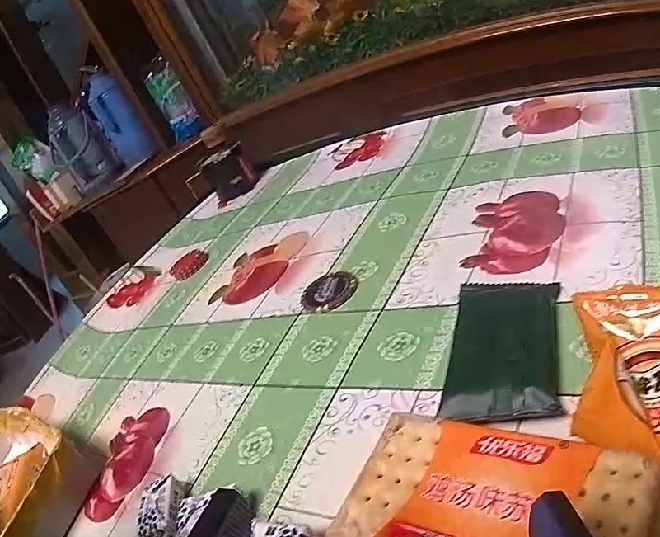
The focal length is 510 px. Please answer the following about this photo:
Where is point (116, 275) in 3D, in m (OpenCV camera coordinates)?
(-0.919, 0.001, 2.058)

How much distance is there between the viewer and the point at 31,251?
11.559ft

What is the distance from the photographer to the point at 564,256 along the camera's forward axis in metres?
0.249

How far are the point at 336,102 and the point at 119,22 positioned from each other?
2.735 ft

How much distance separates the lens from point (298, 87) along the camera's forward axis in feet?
4.203

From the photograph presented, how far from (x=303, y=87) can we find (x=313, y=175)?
2.701 feet

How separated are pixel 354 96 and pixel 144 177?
0.690 meters

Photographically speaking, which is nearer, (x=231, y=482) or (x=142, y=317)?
(x=231, y=482)

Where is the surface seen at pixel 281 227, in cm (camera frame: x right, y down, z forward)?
(-4.4, -3.8, 45.9)

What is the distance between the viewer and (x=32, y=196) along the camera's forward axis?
73.37 inches

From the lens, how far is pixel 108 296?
539 mm

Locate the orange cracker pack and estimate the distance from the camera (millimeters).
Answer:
(506, 507), 133 millimeters

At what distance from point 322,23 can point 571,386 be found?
1.220m

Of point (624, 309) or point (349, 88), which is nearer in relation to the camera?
point (624, 309)

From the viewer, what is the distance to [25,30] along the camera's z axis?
184.4cm

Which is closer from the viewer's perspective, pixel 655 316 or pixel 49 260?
pixel 655 316

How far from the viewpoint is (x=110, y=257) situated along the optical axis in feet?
7.005

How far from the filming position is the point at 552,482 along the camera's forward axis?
131 millimetres
